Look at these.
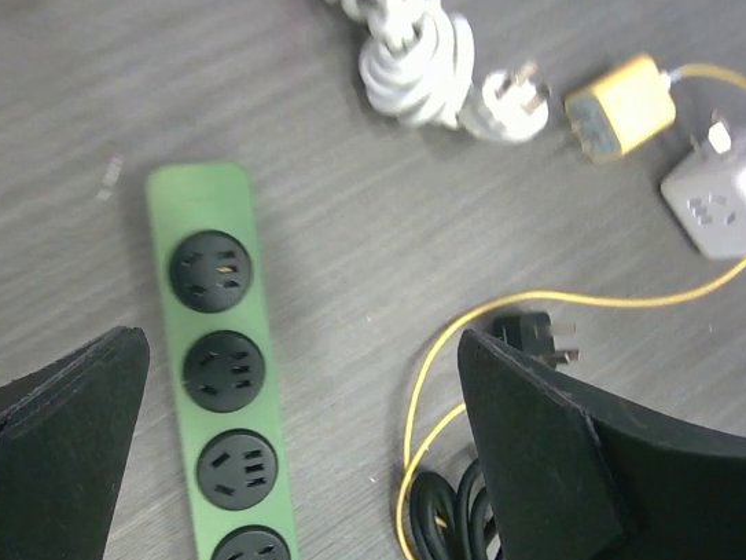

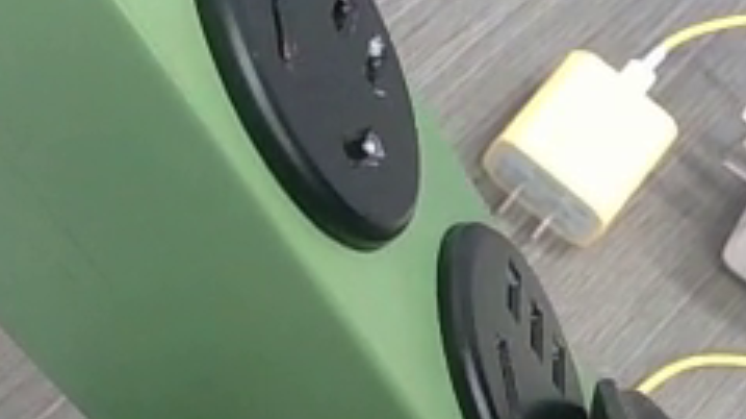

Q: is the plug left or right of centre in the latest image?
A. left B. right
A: B. right
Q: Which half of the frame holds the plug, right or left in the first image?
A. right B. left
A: A. right
